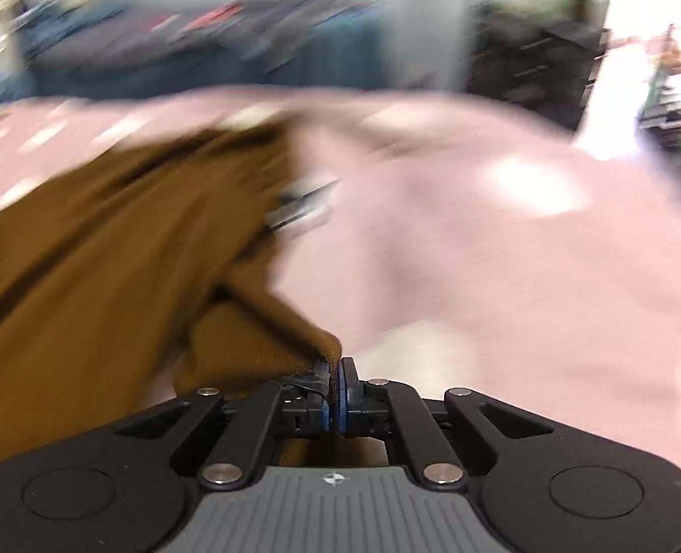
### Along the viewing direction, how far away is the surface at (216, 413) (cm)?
7.9 centimetres

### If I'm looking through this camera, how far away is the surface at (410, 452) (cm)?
6.2 centimetres

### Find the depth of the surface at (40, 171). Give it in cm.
34.0 centimetres

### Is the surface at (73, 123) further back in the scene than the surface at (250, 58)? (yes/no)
no

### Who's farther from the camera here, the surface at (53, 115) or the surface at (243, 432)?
the surface at (53, 115)

